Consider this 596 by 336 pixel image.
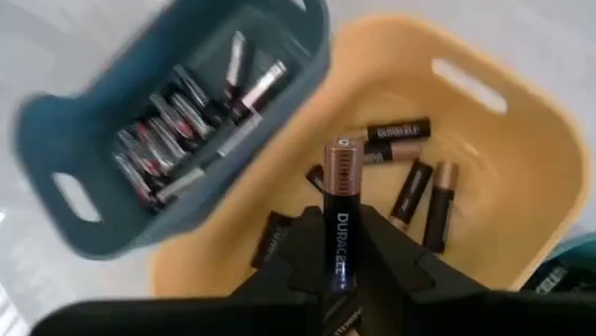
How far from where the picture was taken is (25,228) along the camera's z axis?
243mm

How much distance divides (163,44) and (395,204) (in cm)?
15.6

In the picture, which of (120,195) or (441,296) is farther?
(120,195)

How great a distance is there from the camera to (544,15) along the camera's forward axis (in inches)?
6.87

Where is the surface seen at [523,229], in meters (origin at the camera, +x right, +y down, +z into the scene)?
(0.081, 0.022, 0.126)

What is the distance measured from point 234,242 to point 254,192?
0.03 meters

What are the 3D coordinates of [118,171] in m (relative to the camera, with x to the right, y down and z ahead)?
(-0.109, 0.002, 0.216)

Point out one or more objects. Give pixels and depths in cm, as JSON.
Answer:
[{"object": "orange tray", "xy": [503, 156], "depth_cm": 15.5}]

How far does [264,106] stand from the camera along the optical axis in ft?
0.66

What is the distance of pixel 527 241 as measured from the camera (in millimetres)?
118

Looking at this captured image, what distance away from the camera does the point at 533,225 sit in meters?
0.12

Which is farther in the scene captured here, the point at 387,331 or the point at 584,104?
the point at 584,104

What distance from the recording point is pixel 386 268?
0.221ft

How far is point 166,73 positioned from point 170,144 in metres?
0.04

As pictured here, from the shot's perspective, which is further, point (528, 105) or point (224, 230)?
point (224, 230)

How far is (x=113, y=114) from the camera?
0.703 feet

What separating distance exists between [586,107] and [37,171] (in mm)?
265

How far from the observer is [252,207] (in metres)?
0.18
